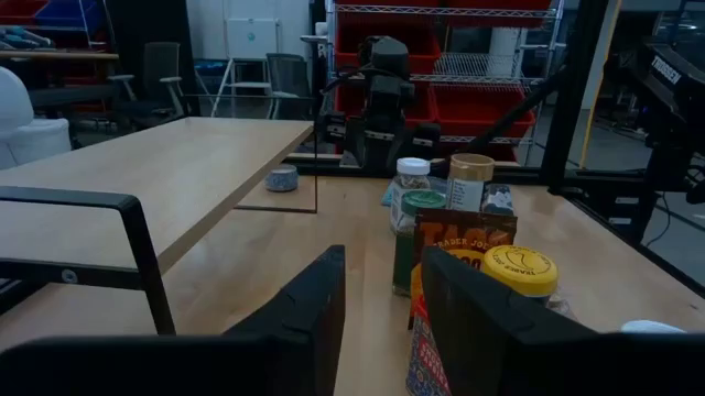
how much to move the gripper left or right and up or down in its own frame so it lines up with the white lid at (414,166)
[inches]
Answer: Right by 2.6 in / down by 2.4 in
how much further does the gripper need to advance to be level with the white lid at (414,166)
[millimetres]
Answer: 360 mm
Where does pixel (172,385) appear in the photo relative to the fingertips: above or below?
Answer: Below
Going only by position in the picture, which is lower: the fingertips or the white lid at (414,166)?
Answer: The fingertips
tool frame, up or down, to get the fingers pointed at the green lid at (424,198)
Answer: Down
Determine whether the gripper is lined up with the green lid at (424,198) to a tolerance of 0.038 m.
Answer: Nope
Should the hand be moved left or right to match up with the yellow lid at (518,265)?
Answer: Right
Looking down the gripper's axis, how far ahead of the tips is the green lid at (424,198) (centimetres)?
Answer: 24.1 cm
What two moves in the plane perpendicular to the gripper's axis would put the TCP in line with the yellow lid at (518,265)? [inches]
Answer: Right by 3.9 in / down by 2.6 in
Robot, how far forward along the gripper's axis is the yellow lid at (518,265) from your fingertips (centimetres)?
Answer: 11.3 cm
